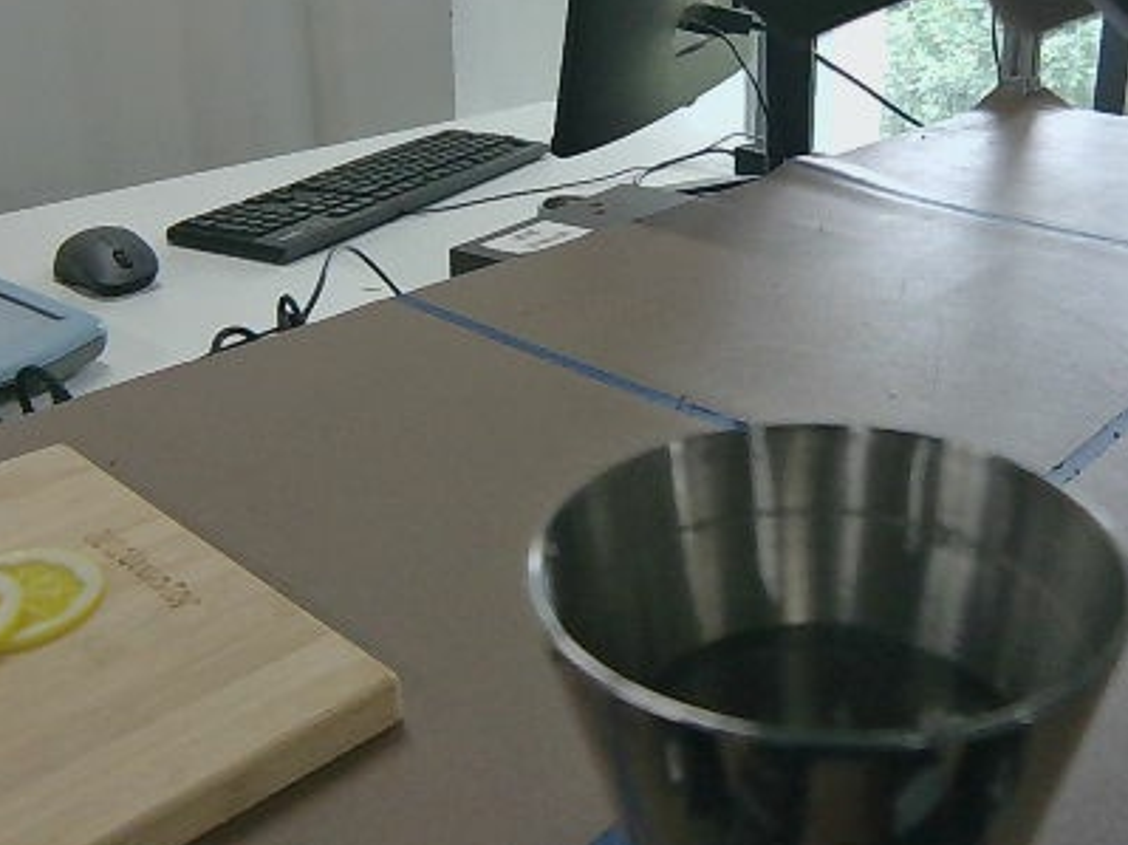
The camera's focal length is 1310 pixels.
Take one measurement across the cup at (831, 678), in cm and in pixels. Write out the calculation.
Real span: about 4.9 cm
Edge pixels: (564, 678), (1106, 678)
Apparent span = 1106 - 564 = 542 px
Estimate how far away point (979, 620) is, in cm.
15.2
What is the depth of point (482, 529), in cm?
53.4
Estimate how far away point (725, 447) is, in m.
0.15
